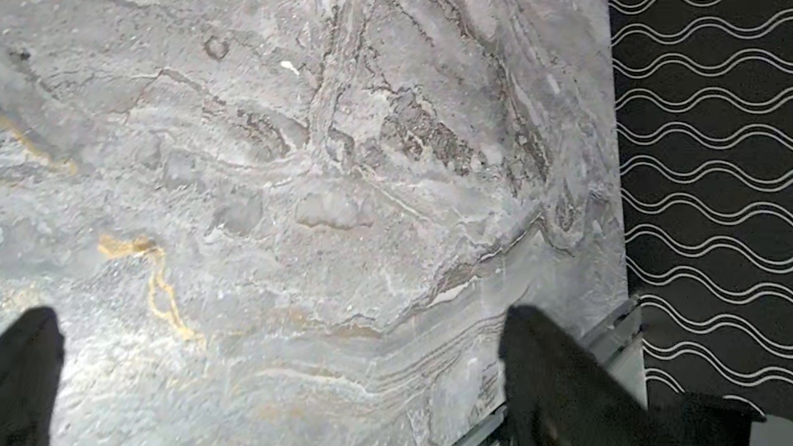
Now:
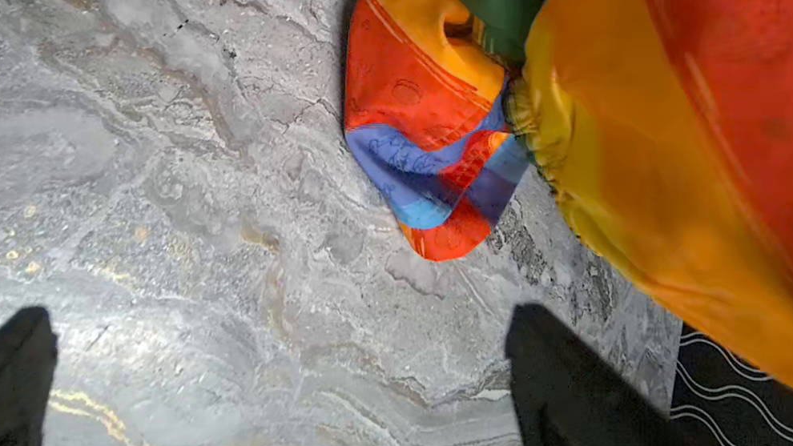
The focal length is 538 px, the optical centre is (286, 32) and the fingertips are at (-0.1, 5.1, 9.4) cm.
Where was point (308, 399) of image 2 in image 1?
[243, 387]
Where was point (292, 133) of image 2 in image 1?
[137, 119]
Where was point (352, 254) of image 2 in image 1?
[252, 220]
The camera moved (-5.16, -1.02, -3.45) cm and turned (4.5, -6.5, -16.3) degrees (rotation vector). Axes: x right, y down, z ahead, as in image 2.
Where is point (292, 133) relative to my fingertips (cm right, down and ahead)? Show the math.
In image 1: (137, 119)
Lens distortion: small
With the camera's turn undone = (137, 119) rotated by (-4.5, 6.5, 16.3) degrees = (175, 123)
Disparity in x = 175 − 292 = -117 px
Pixels from centre = 175 − 286 = -111 px
Depth = (focal length × move right − pixels from centre × move ahead) ÷ disparity = (538 × (-5.16) − (-111) × (-3.45)) ÷ (-117) = (-2776.08 − 382.95) ÷ (-117) = -3159.03 ÷ (-117) = 27.0 cm
Right of the camera ≈ 0.3 cm
Down from the camera ≈ 4.8 cm
Offset = (right, down, depth) − fingertips = (0.3, 4.8, 27.0) − (-0.1, 5.1, 9.4) = (0.4, -0.3, 17.6) cm
Between the fingers? no
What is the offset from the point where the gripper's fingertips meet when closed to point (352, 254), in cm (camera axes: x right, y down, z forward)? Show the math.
In image 1: (252, 220)
Lens distortion: small
With the camera's turn undone = (252, 220) rotated by (-4.5, 6.5, 16.3) degrees = (253, 258)
Disparity in x = 253 − 352 = -99 px
Pixels from centre = 253 − 286 = -33 px
Depth = (focal length × move right − pixels from centre × move ahead) ÷ disparity = (538 × (-5.16) − (-33) × (-3.45)) ÷ (-99) = (-2776.08 − 113.85) ÷ (-99) = -2889.93 ÷ (-99) = 29.2 cm
Right of the camera ≈ 3.6 cm
Down from the camera ≈ 11.3 cm
Offset = (right, down, depth) − fingertips = (3.6, 11.3, 29.2) − (-0.1, 5.1, 9.4) = (3.7, 6.2, 19.8) cm
Between the fingers? no
